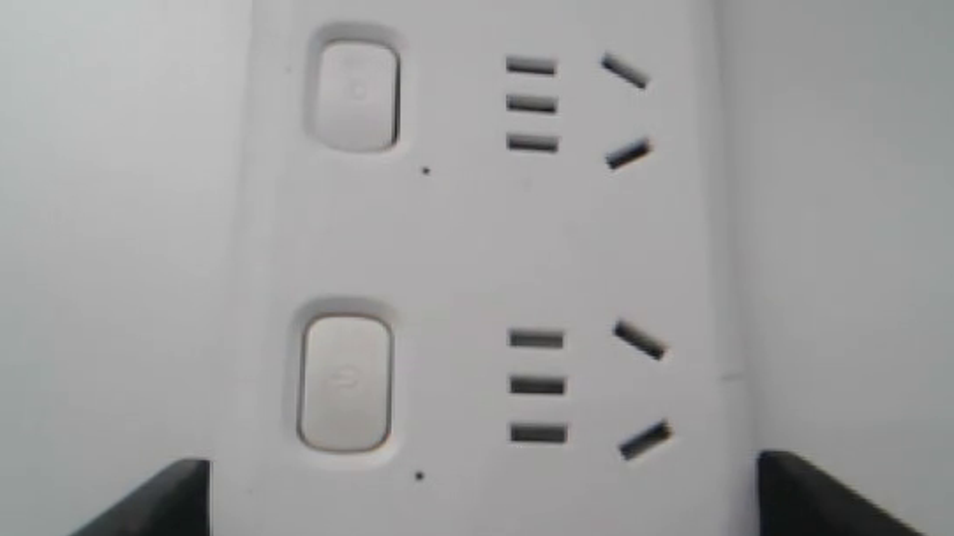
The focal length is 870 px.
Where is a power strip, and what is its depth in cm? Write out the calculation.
Position in the image: (484, 452)
Edges: (235, 296), (729, 296)
Size in the image = 729 − 235 = 494 px
Real size ≈ 6.6 cm
Depth = focal length × real size / size in the image = 870 × 6.6 / 494 = 11.6 cm
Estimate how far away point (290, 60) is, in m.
0.121
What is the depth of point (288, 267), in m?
0.111
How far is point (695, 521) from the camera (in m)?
0.109
